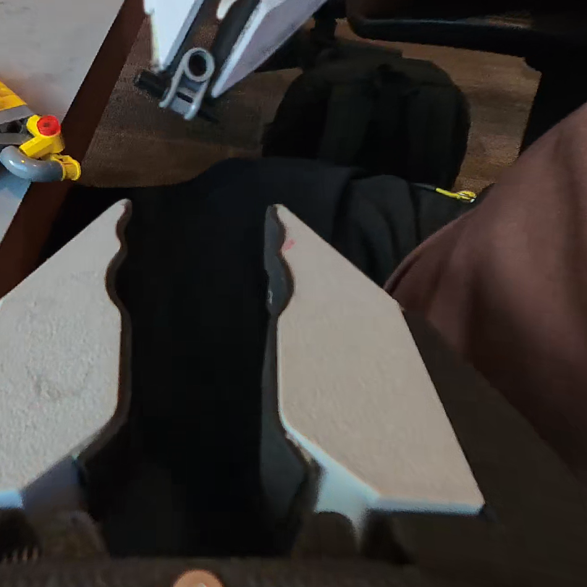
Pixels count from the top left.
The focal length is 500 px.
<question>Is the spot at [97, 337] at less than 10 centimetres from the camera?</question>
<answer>yes</answer>
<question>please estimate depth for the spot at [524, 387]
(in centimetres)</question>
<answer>17.2 centimetres, roughly.</answer>
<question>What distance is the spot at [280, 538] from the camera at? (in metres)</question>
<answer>Roughly 0.285 metres.</answer>
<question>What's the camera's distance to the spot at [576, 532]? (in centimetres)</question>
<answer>The depth is 7.0 centimetres.</answer>
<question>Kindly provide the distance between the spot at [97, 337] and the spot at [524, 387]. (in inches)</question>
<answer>Somewhere around 5.4 inches.</answer>
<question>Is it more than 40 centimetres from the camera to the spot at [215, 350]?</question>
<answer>no</answer>
